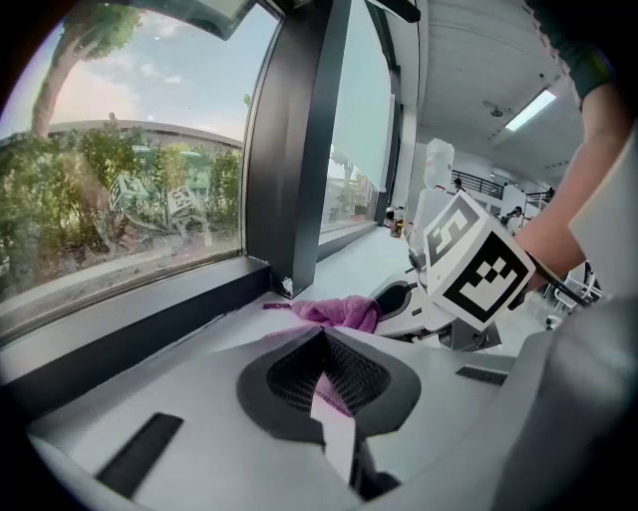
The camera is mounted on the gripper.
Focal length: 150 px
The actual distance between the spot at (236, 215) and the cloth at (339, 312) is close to 24.2 cm.
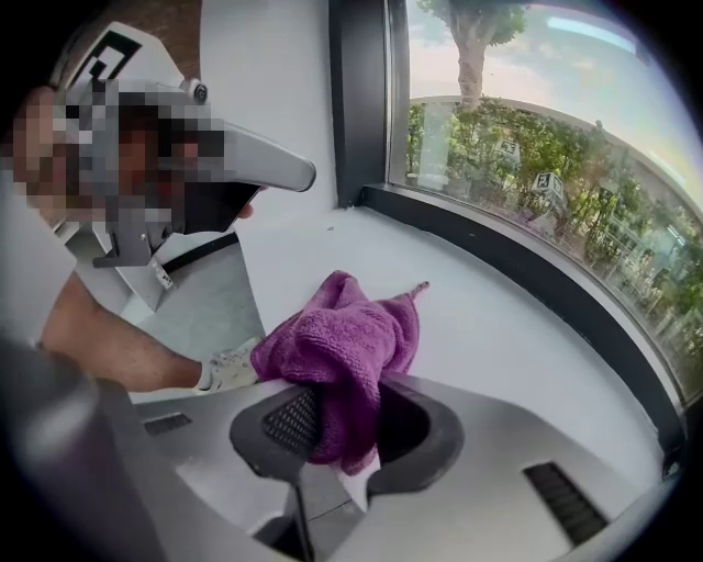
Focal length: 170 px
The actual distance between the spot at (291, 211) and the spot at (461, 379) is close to 41.0 cm.
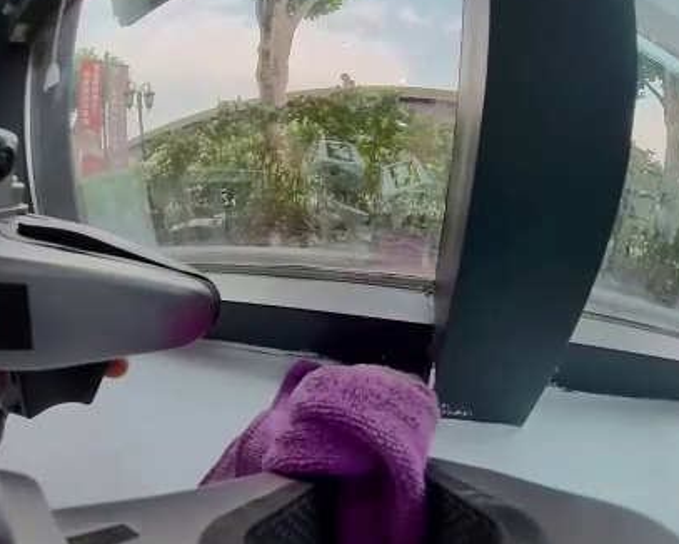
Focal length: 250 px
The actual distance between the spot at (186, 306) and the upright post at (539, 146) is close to 15.5 cm.
